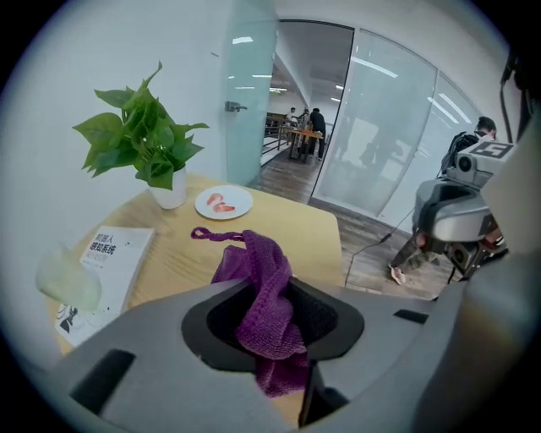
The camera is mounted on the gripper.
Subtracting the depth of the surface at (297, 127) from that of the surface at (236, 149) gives -1.718 m.
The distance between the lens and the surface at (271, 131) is 3.572 m.
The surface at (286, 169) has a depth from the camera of 2.543 m.
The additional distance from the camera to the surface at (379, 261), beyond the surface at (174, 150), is 0.896 m.
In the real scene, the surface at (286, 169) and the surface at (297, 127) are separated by 1.363 m, point to point.
